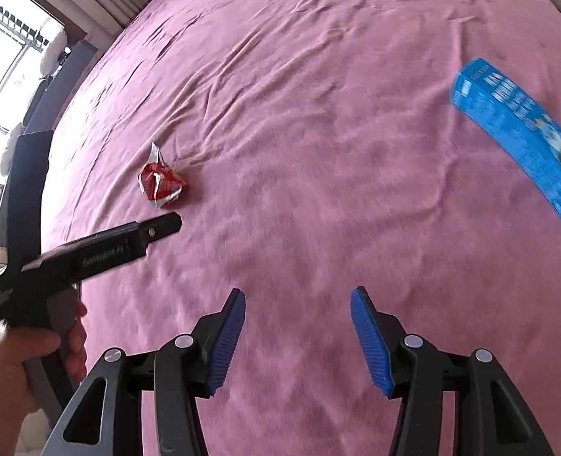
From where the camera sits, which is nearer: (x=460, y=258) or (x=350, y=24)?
(x=460, y=258)

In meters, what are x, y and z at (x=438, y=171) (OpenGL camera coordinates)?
(0.137, 0.050, -0.184)

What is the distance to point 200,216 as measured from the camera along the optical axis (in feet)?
0.889

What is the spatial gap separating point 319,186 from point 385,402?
199 mm

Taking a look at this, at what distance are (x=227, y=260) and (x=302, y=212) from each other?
0.286 ft

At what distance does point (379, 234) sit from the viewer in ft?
0.636

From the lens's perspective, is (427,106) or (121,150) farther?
(121,150)

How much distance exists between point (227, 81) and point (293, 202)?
8.96 inches

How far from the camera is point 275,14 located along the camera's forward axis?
1.095 feet

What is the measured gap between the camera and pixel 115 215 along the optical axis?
340mm

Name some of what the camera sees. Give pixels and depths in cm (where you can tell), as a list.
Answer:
- blue box [528, 138]
- wrapper [161, 184]: 28.3 cm

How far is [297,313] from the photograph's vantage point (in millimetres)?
204

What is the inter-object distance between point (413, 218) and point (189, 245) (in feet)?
0.743

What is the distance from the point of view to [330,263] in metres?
0.205

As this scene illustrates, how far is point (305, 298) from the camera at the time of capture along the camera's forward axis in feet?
0.674

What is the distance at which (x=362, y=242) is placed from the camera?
0.198 metres

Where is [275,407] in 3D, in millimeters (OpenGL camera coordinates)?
(-8, -163, -188)

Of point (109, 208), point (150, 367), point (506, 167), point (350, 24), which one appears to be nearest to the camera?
point (150, 367)
